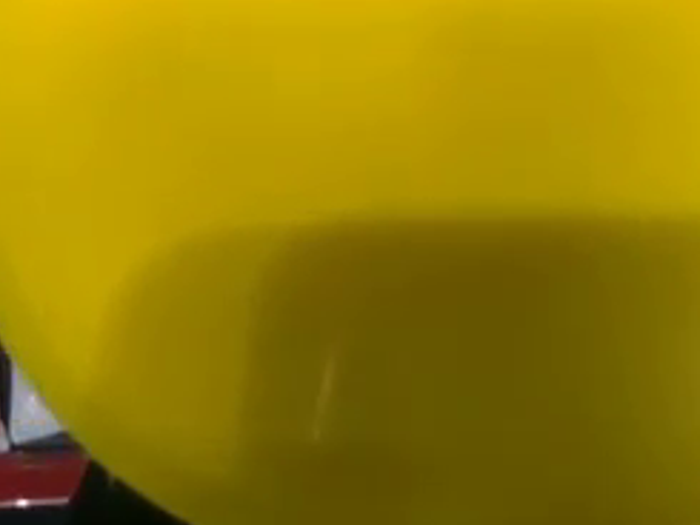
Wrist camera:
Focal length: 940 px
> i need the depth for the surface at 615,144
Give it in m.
0.065 m
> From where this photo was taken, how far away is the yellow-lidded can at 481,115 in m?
0.065 m
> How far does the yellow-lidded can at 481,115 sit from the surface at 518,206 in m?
0.007 m
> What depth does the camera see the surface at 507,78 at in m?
0.065 m
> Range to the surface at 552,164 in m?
0.065 m
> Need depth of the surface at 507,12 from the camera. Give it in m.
0.065 m
